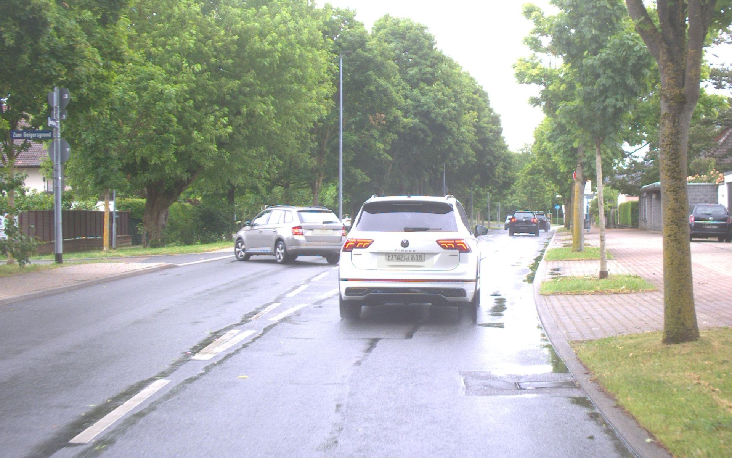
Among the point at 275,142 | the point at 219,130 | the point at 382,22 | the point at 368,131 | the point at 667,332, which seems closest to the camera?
the point at 667,332

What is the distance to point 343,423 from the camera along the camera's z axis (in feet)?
29.2

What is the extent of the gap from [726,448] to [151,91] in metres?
38.2

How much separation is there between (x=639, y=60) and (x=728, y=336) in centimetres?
1150

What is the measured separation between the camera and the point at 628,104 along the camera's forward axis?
23263 millimetres

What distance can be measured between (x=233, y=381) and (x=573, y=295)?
11.0 meters

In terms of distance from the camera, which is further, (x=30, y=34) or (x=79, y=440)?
(x=30, y=34)

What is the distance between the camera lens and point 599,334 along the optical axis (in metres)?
14.7

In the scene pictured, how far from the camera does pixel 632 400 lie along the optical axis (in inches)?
383

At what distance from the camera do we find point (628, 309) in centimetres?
1801

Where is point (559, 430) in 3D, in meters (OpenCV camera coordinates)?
(1.31, 1.37, 8.73)

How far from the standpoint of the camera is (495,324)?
52.5 ft

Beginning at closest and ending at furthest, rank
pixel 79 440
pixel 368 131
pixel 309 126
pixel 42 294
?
pixel 79 440
pixel 42 294
pixel 309 126
pixel 368 131

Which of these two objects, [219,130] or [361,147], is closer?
[219,130]

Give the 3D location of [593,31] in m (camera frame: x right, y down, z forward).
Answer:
(4.25, -3.54, 24.15)

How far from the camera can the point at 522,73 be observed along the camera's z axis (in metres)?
36.8

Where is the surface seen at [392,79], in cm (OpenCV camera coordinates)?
(138, -694, 6299)

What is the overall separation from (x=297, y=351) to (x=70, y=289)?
9396mm

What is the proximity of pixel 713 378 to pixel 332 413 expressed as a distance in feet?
10.6

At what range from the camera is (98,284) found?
23.2 m

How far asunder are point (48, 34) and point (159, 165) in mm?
34433

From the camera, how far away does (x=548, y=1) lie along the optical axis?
37.7 metres

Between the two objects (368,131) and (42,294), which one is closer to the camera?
(42,294)
